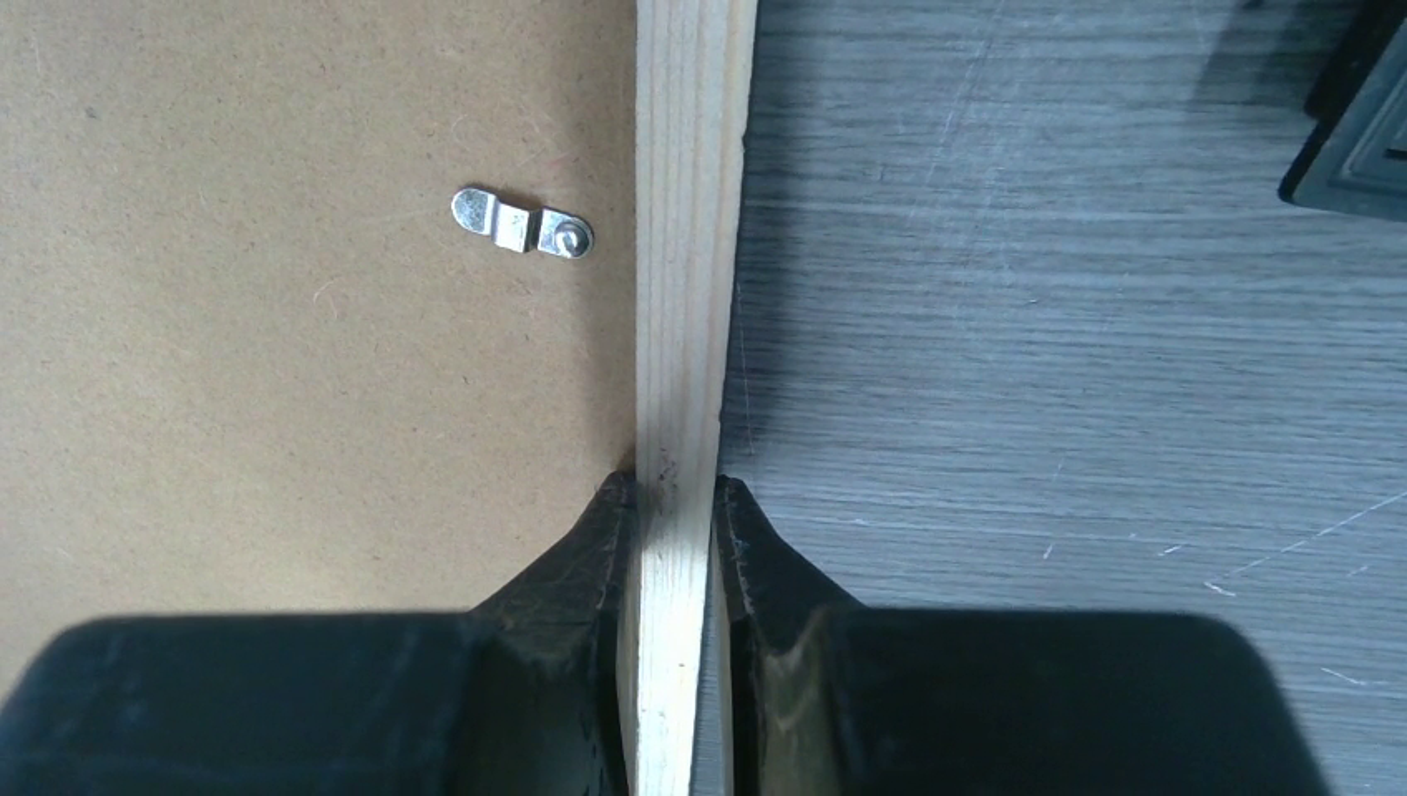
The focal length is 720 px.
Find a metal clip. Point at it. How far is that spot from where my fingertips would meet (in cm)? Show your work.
Where the fingertips would meet: pixel (680, 494), depth ≈ 14.9 cm
Metal clip: pixel (525, 231), depth ≈ 12.1 cm
Ahead = object depth − fingertip depth = 12.1 − 14.9 = -2.8 cm
Right of the fingertips ≈ -2.6 cm
Down from the fingertips ≈ -4.8 cm
Straight-line distance = √(ahead² + right² + down²) = √((-2.8)² + (-2.6)² + (-4.8)²) = 6.1 cm
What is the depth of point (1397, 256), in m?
0.114
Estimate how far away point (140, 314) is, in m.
0.141
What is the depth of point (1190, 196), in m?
0.113
